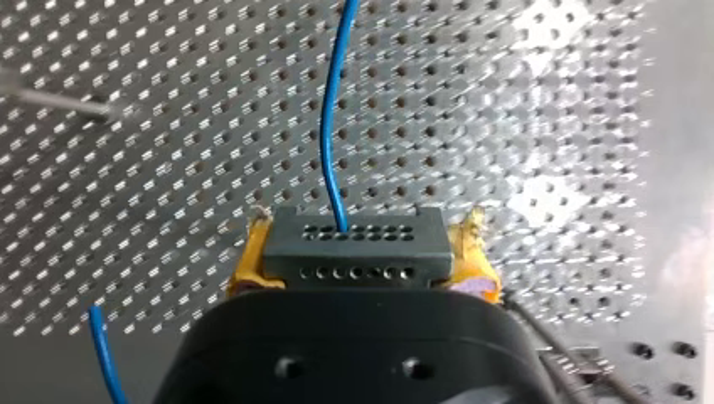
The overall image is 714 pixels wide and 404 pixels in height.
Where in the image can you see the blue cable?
[327,108]

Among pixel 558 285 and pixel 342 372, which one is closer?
pixel 342 372

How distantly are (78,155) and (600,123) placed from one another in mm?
354

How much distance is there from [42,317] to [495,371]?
1.242 ft

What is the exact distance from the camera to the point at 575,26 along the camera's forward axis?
0.33 meters

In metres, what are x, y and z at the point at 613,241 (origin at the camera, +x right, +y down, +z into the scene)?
(0.177, 0.023, 0.346)

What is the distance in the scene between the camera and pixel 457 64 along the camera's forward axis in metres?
0.34

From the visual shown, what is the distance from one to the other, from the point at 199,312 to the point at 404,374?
313 mm

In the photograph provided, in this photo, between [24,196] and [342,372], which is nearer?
[342,372]

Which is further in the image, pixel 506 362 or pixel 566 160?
pixel 566 160

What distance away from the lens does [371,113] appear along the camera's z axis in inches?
13.36

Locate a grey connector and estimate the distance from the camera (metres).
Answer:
(352,244), 0.120 metres

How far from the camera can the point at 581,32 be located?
332mm

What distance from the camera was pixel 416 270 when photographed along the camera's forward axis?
117mm

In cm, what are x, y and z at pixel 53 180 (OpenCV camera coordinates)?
(-20.8, -1.9, 34.8)

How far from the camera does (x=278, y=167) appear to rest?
1.135 feet

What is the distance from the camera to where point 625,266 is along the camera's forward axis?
34.7 centimetres

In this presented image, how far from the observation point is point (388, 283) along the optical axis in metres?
0.12

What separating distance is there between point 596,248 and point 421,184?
12.8 centimetres
